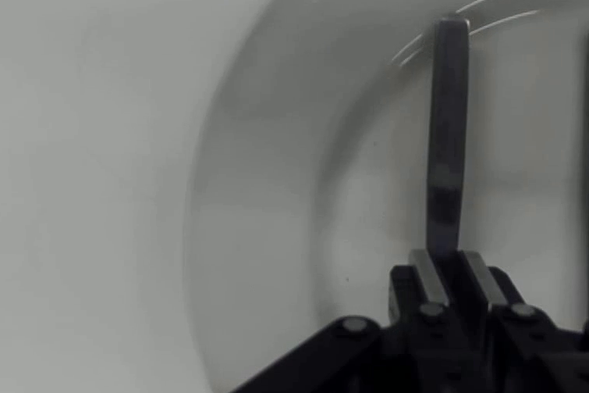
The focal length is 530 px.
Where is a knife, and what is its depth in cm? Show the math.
Position in the image: (448, 113)
Endpoints: (442, 258), (452, 17)
Size in pixels = sqrt((452 - 442)^2 + (258 - 17)^2) = 241 px
Actual size ≈ 7.8 cm
Distance = focal length * actual size / size in pixels = 530 * 7.8 / 241 = 17.2 cm
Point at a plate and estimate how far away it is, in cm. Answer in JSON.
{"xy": [255, 216], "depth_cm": 19.7}
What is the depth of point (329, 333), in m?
0.119
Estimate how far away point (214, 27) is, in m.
0.192
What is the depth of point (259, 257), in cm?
19.8
